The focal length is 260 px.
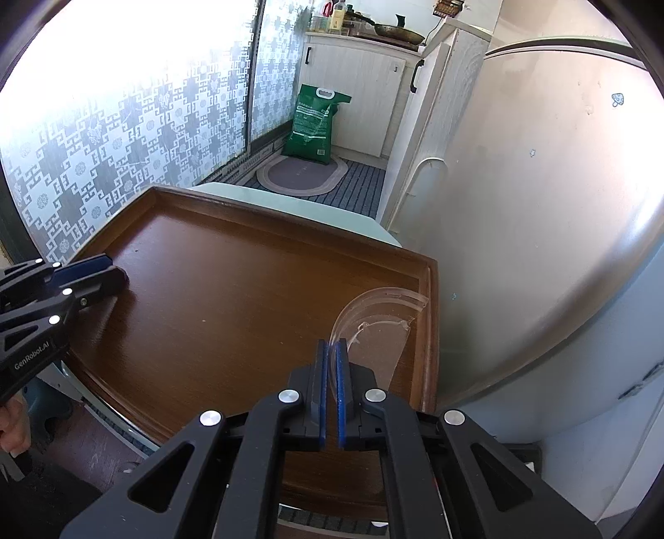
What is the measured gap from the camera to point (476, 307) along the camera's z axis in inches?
7.46

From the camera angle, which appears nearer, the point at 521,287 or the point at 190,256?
the point at 521,287

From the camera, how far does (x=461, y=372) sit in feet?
0.608

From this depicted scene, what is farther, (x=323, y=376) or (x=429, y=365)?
(x=429, y=365)

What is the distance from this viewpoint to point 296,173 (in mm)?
1148

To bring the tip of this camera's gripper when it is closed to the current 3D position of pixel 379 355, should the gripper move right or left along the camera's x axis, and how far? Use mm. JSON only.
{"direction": "right", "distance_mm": 27}

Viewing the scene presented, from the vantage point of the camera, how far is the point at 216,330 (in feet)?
0.445

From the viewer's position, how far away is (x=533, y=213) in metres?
0.131

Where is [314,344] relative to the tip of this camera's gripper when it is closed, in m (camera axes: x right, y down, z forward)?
(-0.011, 0.001, 0.013)

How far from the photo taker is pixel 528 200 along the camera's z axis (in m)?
0.137

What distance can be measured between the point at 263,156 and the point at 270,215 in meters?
1.114

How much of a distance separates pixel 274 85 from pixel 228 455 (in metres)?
1.371

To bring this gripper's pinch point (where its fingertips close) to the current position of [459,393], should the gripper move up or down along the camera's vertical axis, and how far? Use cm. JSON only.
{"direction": "down", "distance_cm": 6.3}

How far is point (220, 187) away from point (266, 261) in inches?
5.79

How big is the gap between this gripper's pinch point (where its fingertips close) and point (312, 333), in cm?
2.2

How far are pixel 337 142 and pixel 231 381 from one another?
1.434 m

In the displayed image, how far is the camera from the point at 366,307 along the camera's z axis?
15.3 cm

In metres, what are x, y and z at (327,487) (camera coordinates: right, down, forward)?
(-0.002, 0.098, 0.090)

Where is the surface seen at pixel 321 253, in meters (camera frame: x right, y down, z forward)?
(-0.007, -0.019, 0.190)

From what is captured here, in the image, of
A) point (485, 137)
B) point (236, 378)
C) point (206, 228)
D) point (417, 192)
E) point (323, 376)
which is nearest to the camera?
point (323, 376)

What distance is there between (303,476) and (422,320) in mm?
116

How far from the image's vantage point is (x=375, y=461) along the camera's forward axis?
10.2 cm

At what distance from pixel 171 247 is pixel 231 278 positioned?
0.206ft

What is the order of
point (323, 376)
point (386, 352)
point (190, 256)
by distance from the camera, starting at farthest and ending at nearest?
point (190, 256) → point (386, 352) → point (323, 376)

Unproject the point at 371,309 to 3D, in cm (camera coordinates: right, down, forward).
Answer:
(2.4, 1.8, 15.3)

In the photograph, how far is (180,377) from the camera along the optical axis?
11.2cm

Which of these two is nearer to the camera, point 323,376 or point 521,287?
point 323,376
